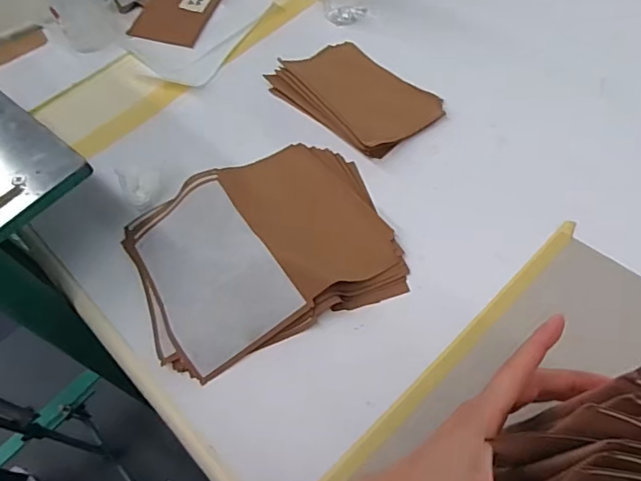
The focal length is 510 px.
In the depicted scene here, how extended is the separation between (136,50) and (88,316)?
0.409 m

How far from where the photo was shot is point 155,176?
0.597m

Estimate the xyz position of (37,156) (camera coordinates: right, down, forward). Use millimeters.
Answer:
(-244, -72, 464)

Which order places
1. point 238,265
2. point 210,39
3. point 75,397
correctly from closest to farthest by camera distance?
point 238,265, point 210,39, point 75,397

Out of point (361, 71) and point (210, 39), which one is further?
point (210, 39)

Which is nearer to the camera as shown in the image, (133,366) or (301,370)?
(301,370)

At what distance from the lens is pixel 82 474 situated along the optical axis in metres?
1.296

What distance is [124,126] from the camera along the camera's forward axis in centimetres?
64.0

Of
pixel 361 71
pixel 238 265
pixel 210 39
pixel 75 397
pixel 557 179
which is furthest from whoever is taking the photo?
pixel 75 397

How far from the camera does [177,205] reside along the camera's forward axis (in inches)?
21.11

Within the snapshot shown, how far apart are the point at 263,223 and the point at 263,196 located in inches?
1.56

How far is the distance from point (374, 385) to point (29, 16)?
79.7cm

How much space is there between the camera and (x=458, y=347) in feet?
1.413

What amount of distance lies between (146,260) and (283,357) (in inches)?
7.06

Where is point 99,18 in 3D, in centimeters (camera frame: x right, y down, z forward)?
(-32.4, -32.5, 79.2)

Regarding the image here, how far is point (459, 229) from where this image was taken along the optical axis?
501 millimetres

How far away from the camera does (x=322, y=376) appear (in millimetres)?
426

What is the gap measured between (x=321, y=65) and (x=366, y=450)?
0.472 metres

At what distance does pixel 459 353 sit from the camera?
428mm

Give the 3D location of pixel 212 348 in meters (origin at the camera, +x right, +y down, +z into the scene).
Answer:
(-0.094, 0.096, 0.452)

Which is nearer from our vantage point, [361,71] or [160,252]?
[160,252]

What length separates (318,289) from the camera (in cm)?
46.3

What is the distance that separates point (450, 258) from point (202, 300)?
0.236m
